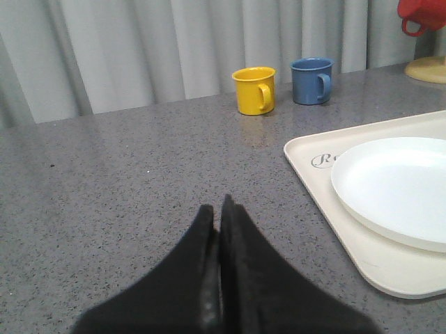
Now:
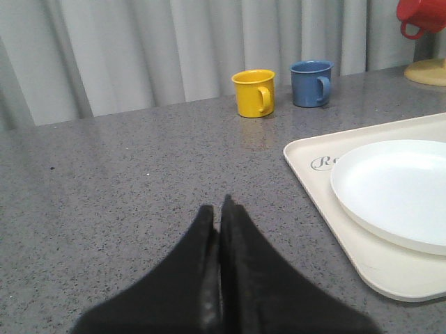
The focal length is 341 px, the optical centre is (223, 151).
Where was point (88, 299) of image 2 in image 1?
[88, 296]
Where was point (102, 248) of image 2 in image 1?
[102, 245]
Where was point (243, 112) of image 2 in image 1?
[243, 109]
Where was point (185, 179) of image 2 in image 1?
[185, 177]
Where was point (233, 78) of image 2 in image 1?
[234, 76]
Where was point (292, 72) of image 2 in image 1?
[292, 69]
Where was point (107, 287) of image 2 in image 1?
[107, 284]
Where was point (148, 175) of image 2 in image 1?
[148, 172]
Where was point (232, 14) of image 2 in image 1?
[232, 11]
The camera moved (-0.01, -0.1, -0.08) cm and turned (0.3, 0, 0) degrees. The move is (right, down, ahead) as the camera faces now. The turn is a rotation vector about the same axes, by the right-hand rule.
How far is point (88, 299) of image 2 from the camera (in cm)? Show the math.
In image 1: (88, 296)
Lens distortion: small
Without the rotation = (88, 296) rotated by (-0.3, 0, 0) degrees = (88, 298)
Disparity in y = 298 - 299 = -1 px, too small to triangulate
Estimated depth ~ 30.1 cm
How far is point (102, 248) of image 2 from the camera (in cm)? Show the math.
In image 1: (102, 245)
Lens distortion: small
Without the rotation = (102, 245) rotated by (-0.3, 0, 0) degrees = (102, 247)
Disparity in y = 247 - 248 = -1 px, too small to triangulate
Estimated depth ~ 35.8 cm
